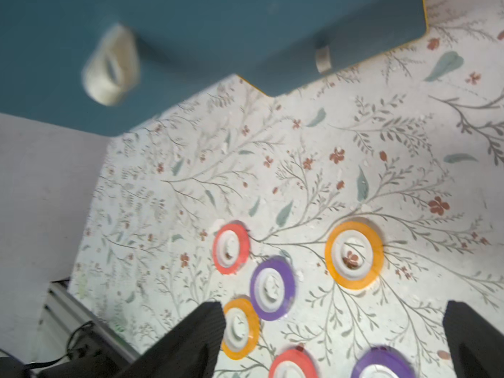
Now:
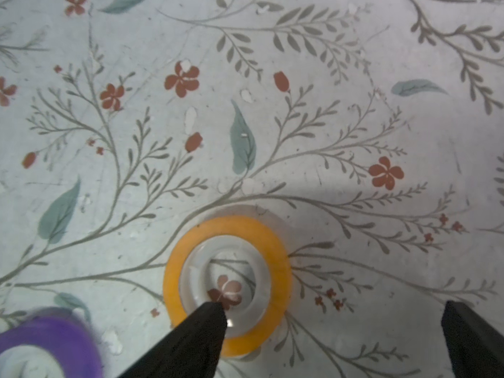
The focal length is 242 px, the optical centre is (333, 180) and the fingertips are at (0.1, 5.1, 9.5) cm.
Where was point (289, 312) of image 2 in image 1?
[381, 275]
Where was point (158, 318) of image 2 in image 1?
[319, 268]
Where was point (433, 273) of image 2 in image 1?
[466, 267]
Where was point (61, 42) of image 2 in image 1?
[290, 140]
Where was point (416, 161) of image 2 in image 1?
[457, 200]
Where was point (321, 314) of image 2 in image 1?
[398, 279]
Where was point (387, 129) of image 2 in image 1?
[440, 181]
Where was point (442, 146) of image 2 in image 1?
[474, 192]
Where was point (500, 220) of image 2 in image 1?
out of view
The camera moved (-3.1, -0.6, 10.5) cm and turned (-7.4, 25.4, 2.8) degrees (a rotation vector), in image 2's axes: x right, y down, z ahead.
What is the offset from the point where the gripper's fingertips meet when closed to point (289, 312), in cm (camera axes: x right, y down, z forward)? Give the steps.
Match in image 1: (381, 275)
Lens distortion: small
With the camera's turn undone = (381, 275) rotated by (7.4, -25.4, -2.8) degrees = (276, 241)
Shift in y = 241 - 312 = -71 px
Pixels from centre = 241 - 180 = 61 px
Depth = (focal length * move down - pixels from centre * move ahead) / shift = (242 * (-0.6) - 61 * 10.5) / (-71) = (-145.2 - 640.5) / (-71) = -785.7 / (-71) = 11.1 cm
Right of the camera ≈ -2.0 cm
Down from the camera ≈ 5.7 cm
Offset = (right, down, depth) - fingertips = (-2.0, 5.7, 11.1) - (0.1, 5.1, 9.5) = (-2.1, 0.6, 1.6) cm
Would the fingertips close on that exact spot? maybe
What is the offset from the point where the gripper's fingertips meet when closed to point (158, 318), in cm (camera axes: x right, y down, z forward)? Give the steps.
Match in image 1: (319, 268)
Lens distortion: small
With the camera's turn undone = (319, 268) rotated by (7.4, -25.4, -2.8) degrees = (208, 246)
Shift in y = 246 - 318 = -72 px
Pixels from centre = 246 - 180 = 66 px
Depth = (focal length * move down - pixels from centre * move ahead) / shift = (242 * (-0.6) - 66 * 10.5) / (-72) = (-145.2 - 693) / (-72) = -838.2 / (-72) = 11.6 cm
Right of the camera ≈ -8.4 cm
Down from the camera ≈ 6.2 cm
Offset = (right, down, depth) - fingertips = (-8.4, 6.2, 11.6) - (0.1, 5.1, 9.5) = (-8.5, 1.1, 2.1) cm
Would the fingertips close on that exact spot? no
